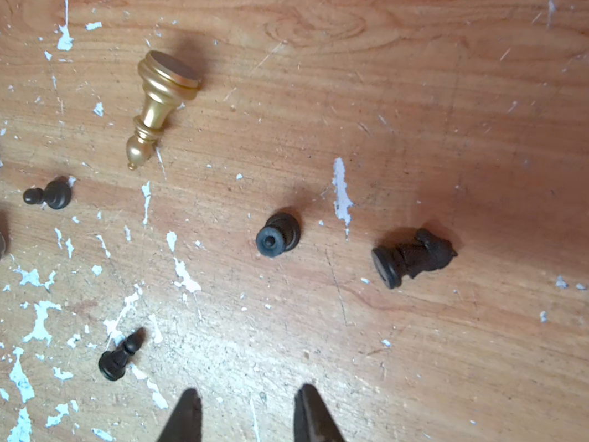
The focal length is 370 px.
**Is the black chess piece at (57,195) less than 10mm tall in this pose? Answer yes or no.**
no

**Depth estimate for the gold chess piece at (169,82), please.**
approximately 169mm

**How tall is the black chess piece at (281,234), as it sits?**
approximately 28mm

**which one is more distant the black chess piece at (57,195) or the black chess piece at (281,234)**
the black chess piece at (57,195)

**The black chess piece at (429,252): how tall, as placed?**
approximately 15mm

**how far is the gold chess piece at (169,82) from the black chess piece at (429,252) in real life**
approximately 132mm

